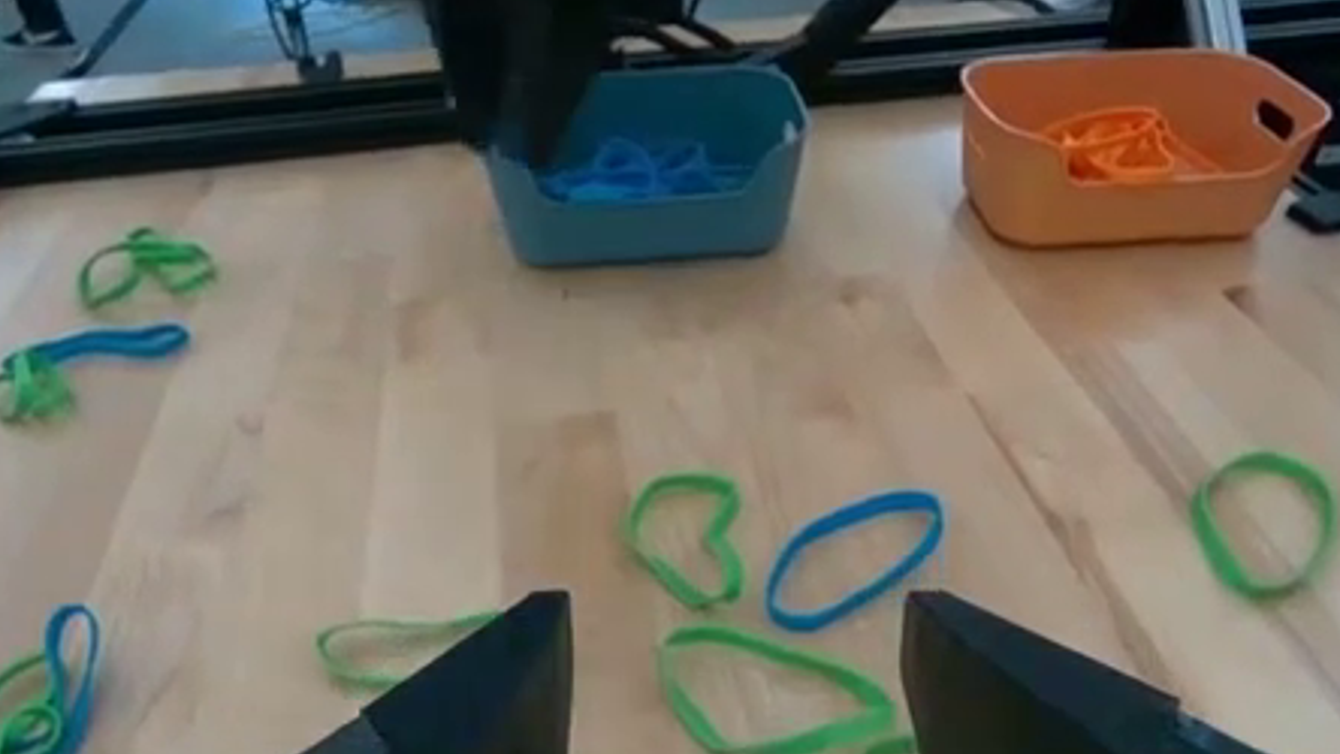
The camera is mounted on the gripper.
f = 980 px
Is the orange basket seen at 1127,143's width bigger than 8 cm? True or false?
true
What's the depth to the orange basket seen at 1127,143?
46.6 cm
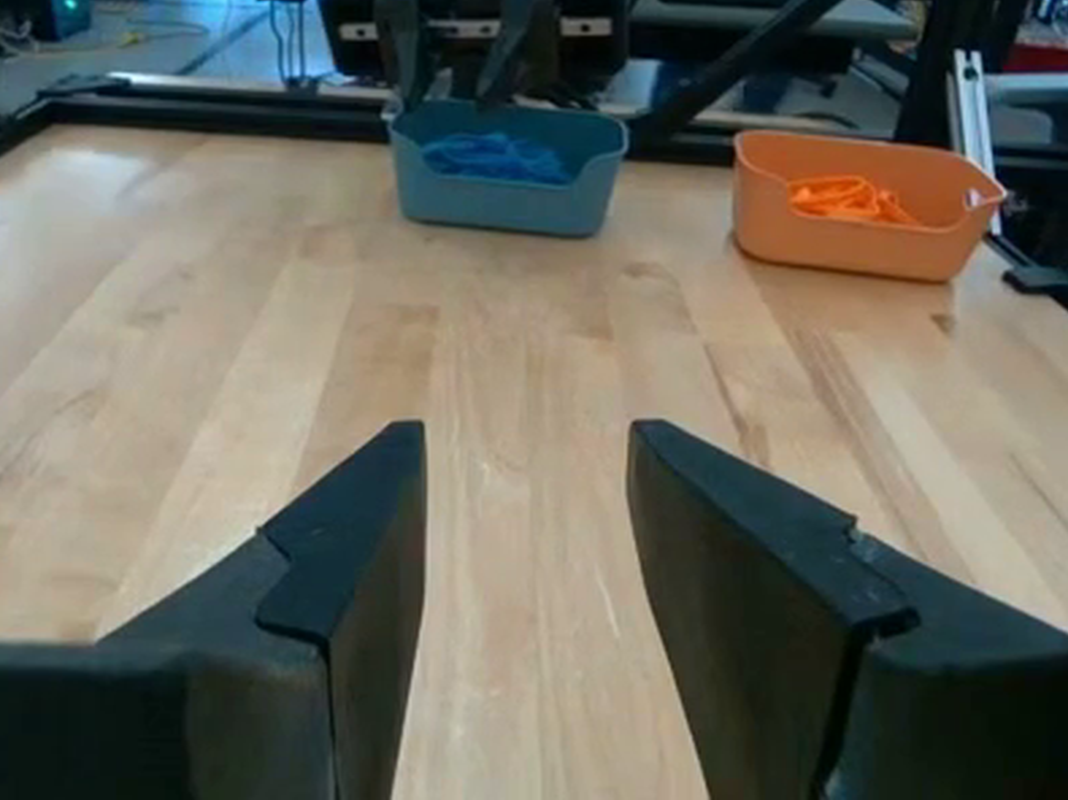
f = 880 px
What's the depth to the blue basket seen at 455,201?
57.1 cm
